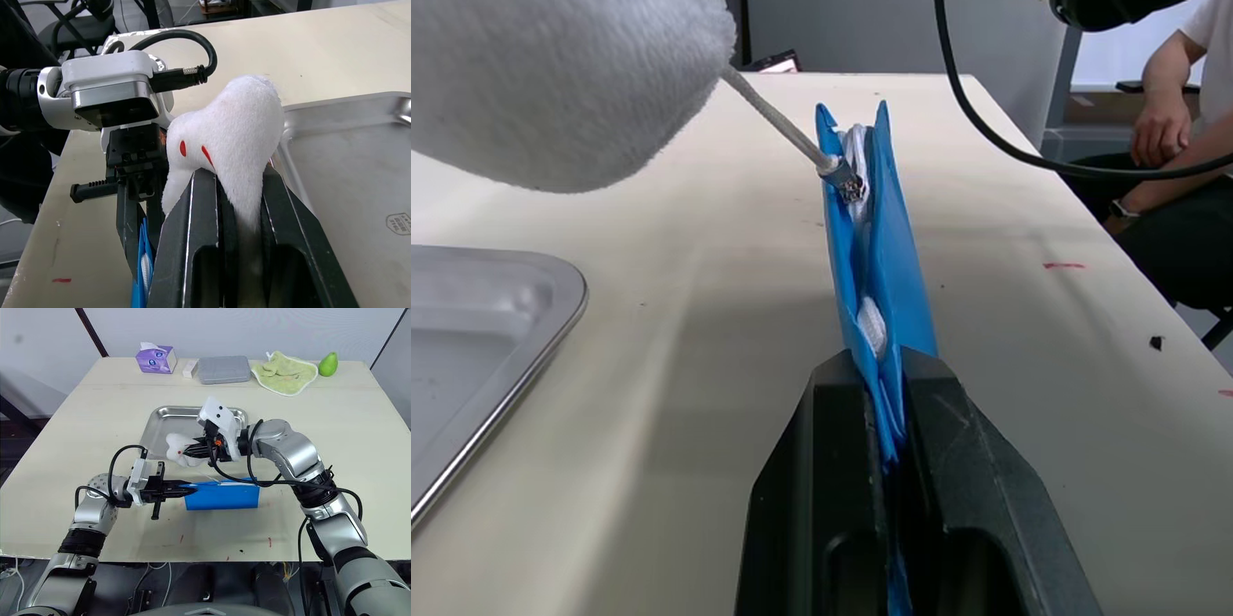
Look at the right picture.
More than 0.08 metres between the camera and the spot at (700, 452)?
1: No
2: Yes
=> 2: Yes
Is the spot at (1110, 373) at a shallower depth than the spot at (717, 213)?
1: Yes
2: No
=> 1: Yes
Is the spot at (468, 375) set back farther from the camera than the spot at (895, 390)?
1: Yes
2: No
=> 1: Yes
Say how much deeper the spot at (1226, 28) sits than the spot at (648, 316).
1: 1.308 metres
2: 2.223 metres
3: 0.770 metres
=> 3: 0.770 metres
